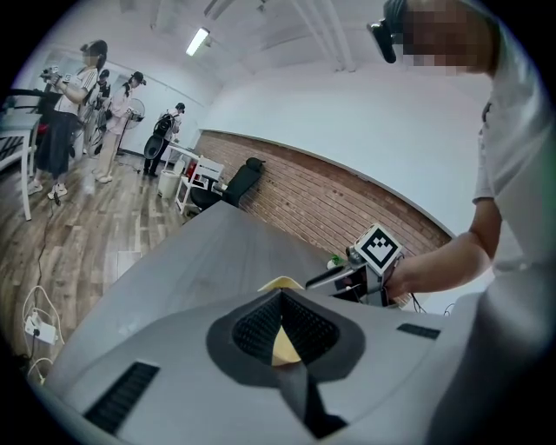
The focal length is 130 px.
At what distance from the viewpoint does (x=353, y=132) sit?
0.973m

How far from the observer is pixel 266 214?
63.33 inches

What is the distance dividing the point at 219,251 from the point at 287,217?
3.829 feet

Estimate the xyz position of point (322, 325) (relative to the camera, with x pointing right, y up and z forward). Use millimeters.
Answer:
(25, -57, 60)

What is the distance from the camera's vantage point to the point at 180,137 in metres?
2.922

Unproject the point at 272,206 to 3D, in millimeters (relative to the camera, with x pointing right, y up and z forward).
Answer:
(-65, 207, 1569)

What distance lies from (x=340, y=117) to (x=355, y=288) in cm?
153.6

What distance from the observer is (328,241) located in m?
1.183

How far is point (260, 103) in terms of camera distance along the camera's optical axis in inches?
67.49

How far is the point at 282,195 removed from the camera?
1501 mm

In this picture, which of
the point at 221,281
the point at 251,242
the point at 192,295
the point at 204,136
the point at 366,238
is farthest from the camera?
the point at 204,136

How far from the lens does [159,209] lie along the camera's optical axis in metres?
1.438

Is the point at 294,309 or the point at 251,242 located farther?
the point at 251,242

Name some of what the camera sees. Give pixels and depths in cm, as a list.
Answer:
- white wall (366, 130): 90.6 cm

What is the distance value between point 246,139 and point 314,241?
1.989 m

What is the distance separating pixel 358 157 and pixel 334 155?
0.727 feet

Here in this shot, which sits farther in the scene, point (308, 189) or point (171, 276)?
point (308, 189)

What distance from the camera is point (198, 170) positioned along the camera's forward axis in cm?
147.5
